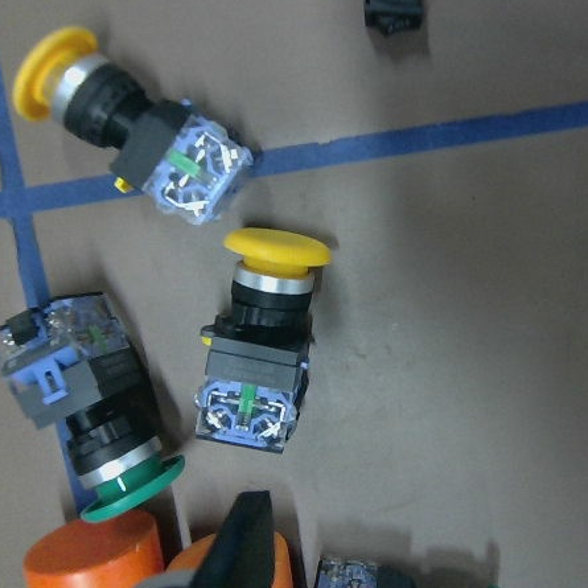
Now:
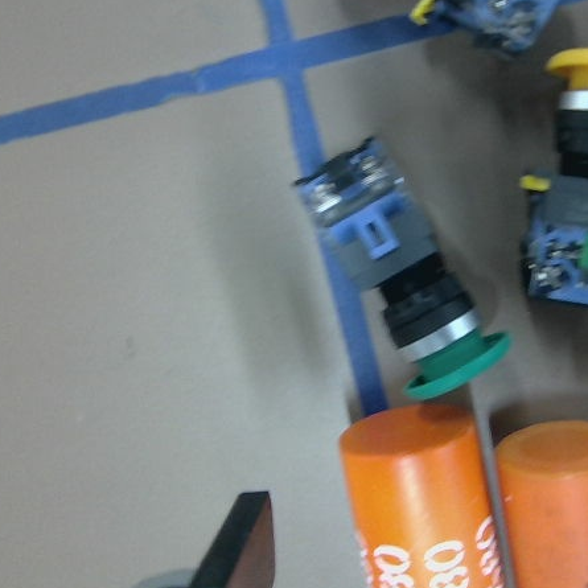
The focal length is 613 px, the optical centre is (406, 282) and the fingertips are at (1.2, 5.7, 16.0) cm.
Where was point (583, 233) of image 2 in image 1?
[239, 385]
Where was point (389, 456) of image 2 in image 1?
[64, 573]
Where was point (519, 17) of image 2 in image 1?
[193, 203]
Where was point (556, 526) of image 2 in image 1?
out of view
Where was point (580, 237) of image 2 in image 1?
[237, 388]
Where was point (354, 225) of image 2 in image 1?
[34, 372]
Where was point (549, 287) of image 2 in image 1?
[213, 427]
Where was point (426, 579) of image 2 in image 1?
out of view
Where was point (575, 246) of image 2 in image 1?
[234, 395]
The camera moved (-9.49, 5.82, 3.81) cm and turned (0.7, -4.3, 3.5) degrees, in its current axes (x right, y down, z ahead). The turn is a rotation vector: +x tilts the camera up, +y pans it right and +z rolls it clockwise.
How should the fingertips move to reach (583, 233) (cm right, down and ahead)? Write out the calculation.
In image 1: (239, 385)
Lens distortion: small
Corrected for the turn = (239, 385) rotated by (-0.7, 4.3, -3.5) degrees = (294, 399)
Disparity in x = 294 - 583 = -289 px
Pixels from centre = 294 - 406 = -112 px
Depth = (focal length * move right - pixels from centre * move ahead) / disparity = (613 * (-9.49) - (-112) * 3.81) / (-289) = (-5817.37 - (-426.72)) / (-289) = -5390.65 / (-289) = 18.7 cm
Right of the camera = (x - centre x) * depth / focal length = (583 - 406) * 18.7 / 613 = 5.4 cm
Down from the camera = (y - centre y) * depth / focal length = (233 - 282) * 18.7 / 613 = -1.5 cm
From the fingertips = (right, down, depth) - fingertips = (5.4, -1.5, 18.7) - (1.2, 5.7, 16.0) = (4.2, -7.2, 2.7) cm
Would the fingertips close on that exact spot? no
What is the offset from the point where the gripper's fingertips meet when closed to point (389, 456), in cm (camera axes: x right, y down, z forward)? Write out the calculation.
In image 1: (64, 573)
Lens distortion: small
Corrected for the turn = (64, 573) rotated by (-0.7, 4.3, -3.5) degrees = (138, 590)
Disparity in x = 138 - 389 = -251 px
Pixels from centre = 138 - 406 = -268 px
Depth = (focal length * move right - pixels from centre * move ahead) / disparity = (613 * (-9.49) - (-268) * 3.81) / (-251) = (-5817.37 - (-1021.08)) / (-251) = -4796.29 / (-251) = 19.1 cm
Right of the camera = (x - centre x) * depth / focal length = (389 - 406) * 19.1 / 613 = -0.5 cm
Down from the camera = (y - centre y) * depth / focal length = (456 - 282) * 19.1 / 613 = 5.4 cm
From the fingertips = (right, down, depth) - fingertips = (-0.5, 5.4, 19.1) - (1.2, 5.7, 16.0) = (-1.7, -0.3, 3.1) cm
Would the fingertips close on that exact spot? no
